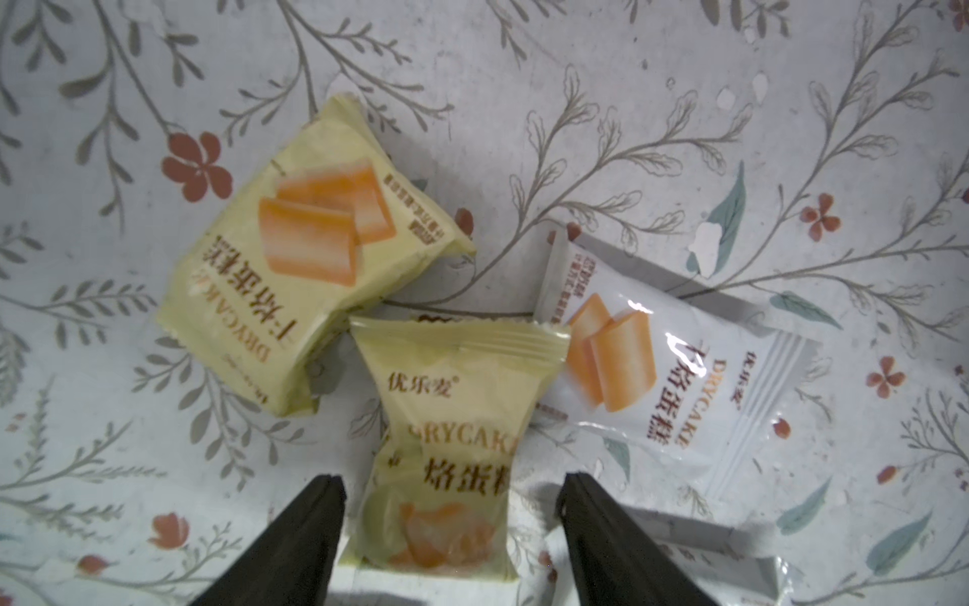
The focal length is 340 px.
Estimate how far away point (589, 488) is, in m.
0.084
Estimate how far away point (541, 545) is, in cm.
11.4
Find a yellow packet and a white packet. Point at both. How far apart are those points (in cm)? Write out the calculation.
Yellow packet: pixel (328, 232), depth: about 7.7 cm
White packet: pixel (674, 380), depth: about 9.5 cm
Gap in the image plane: about 9.7 cm
Depth gap = 9.5 - 7.7 = 1.8 cm
Distance = sqrt(gap in the image plane^2 + depth gap^2) = sqrt(9.7^2 + 1.8^2) = 9.9 cm
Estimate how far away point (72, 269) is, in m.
0.095
